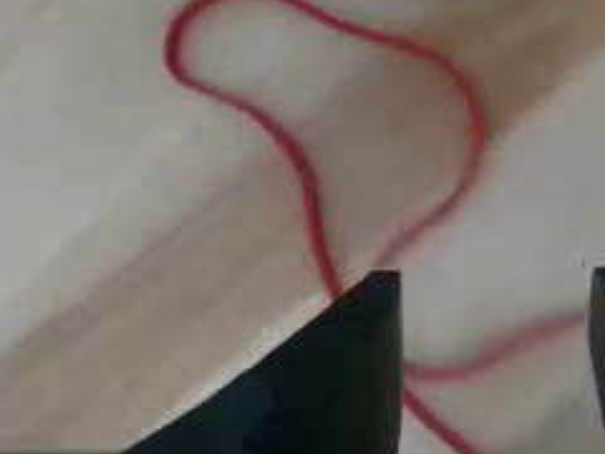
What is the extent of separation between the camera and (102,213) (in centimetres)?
17.9

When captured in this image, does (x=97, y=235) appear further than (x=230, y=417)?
Yes

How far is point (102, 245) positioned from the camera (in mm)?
179

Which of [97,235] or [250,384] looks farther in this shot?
[97,235]

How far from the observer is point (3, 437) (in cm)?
18.4

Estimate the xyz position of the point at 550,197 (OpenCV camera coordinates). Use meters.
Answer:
(0.045, -0.005, 0.143)

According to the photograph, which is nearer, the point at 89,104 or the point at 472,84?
the point at 472,84

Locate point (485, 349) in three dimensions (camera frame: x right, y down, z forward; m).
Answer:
(0.033, 0.022, 0.146)

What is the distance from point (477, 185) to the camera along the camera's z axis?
0.488 feet

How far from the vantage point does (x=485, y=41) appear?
15.0 cm

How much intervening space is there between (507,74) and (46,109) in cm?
10.1

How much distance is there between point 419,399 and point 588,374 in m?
0.031

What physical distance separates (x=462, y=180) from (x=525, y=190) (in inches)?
0.47

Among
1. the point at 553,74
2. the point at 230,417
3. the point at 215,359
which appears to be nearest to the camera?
the point at 230,417

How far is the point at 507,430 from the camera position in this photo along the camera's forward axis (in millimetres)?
143

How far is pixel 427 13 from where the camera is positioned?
15.5cm

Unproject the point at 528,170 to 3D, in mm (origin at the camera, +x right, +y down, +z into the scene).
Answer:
(41, -10, 145)

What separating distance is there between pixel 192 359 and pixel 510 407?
0.063 metres

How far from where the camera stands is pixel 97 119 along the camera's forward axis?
182 mm

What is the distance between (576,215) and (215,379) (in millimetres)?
76

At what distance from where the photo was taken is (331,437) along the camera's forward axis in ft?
0.212

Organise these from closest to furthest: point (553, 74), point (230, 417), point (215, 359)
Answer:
1. point (230, 417)
2. point (553, 74)
3. point (215, 359)

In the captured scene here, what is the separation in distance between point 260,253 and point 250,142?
22 millimetres
